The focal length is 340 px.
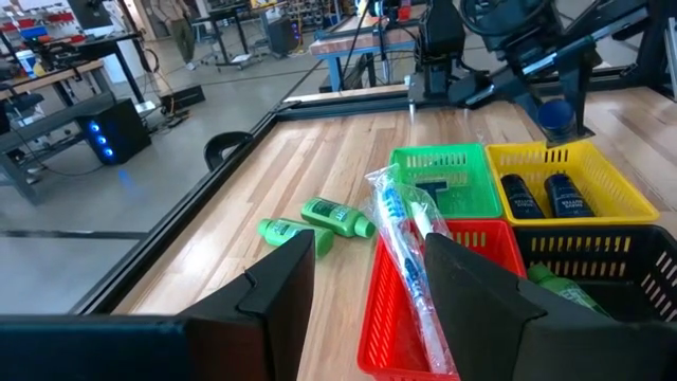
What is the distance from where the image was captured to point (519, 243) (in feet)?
0.987

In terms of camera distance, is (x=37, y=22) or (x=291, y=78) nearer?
(x=37, y=22)

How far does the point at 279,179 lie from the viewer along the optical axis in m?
0.570

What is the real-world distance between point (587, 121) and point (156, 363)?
0.678 metres

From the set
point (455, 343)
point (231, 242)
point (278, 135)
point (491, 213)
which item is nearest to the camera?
point (455, 343)

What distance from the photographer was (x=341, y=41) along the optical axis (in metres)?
1.669

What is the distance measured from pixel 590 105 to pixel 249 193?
608mm

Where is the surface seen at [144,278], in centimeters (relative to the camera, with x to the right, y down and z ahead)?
(-23.8, 10.4, 41.2)

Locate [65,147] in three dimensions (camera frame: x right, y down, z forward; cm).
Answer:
(-276.0, -45.8, 339.2)

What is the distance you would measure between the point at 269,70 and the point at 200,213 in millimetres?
5059

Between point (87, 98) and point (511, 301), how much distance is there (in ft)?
14.173

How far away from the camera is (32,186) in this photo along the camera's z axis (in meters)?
3.200

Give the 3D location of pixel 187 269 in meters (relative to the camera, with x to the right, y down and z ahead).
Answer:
(-0.185, 0.092, 0.414)

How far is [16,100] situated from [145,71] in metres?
1.773

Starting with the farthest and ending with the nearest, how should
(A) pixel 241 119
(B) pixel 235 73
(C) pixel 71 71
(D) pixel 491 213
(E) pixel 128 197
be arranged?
(B) pixel 235 73, (A) pixel 241 119, (C) pixel 71 71, (E) pixel 128 197, (D) pixel 491 213

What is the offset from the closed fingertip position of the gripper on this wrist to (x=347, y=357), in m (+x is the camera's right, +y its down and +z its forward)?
(-0.004, 0.117, 0.174)

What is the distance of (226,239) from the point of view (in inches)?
17.82

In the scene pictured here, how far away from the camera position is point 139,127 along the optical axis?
3.509 meters

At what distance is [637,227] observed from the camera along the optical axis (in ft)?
0.896

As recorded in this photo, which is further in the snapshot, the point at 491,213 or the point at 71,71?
the point at 71,71

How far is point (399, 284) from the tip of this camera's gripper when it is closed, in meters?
0.216

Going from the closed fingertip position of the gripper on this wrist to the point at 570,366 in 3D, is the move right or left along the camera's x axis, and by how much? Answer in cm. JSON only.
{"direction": "right", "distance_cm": 2.3}

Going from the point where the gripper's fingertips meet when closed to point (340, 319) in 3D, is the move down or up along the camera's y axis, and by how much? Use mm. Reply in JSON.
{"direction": "down", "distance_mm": 97}

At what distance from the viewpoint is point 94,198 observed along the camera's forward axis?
2.762 meters

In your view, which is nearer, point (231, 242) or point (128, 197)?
point (231, 242)

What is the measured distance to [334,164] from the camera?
580 millimetres

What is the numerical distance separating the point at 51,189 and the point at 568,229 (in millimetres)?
3960
